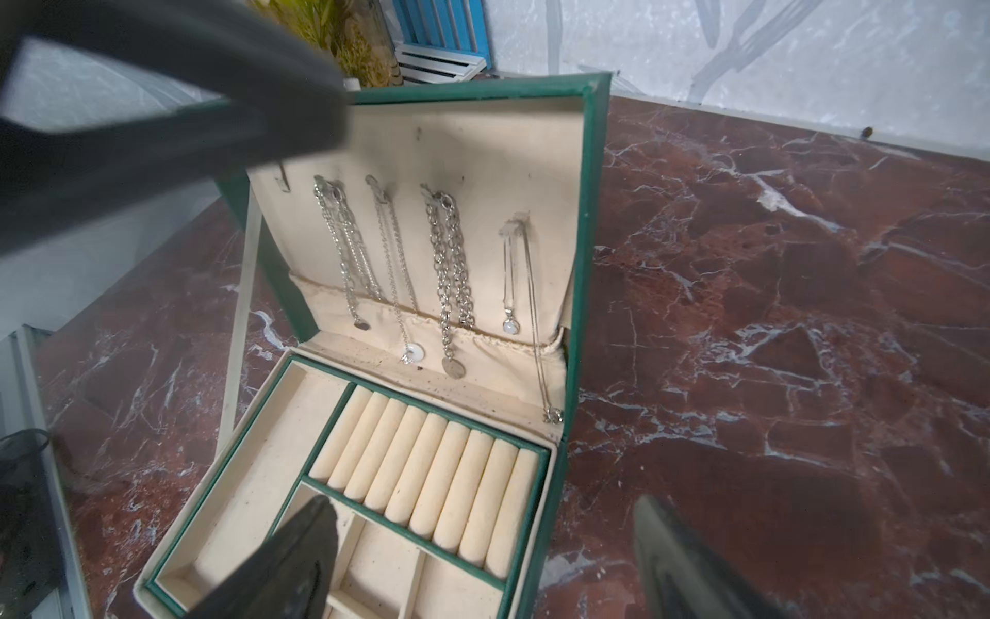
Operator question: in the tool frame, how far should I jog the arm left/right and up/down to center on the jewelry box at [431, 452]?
3.5 centimeters to the left, 8.7 centimeters down.
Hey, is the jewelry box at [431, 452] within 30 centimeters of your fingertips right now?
Yes.
